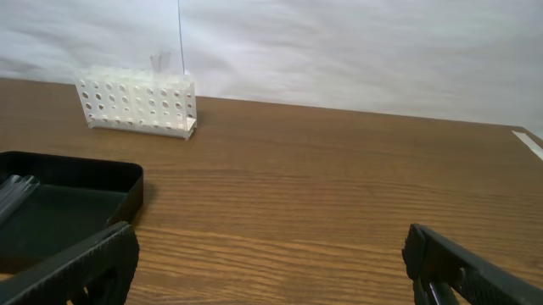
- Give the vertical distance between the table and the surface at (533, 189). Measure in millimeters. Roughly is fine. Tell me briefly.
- Its height is 0 mm.
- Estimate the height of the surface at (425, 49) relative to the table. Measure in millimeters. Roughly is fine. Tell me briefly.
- Its height is 147 mm.
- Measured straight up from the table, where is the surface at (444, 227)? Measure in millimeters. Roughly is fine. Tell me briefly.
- Its height is 0 mm.
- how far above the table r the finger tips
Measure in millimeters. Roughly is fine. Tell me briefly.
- I'd estimate 169 mm.
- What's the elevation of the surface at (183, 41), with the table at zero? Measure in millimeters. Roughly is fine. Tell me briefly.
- Its height is 116 mm.
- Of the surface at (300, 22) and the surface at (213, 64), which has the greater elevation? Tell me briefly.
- The surface at (300, 22) is higher.
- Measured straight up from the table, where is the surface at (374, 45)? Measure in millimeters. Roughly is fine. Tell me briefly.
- Its height is 144 mm.
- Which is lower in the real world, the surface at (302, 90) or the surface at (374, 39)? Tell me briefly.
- It's the surface at (302, 90).
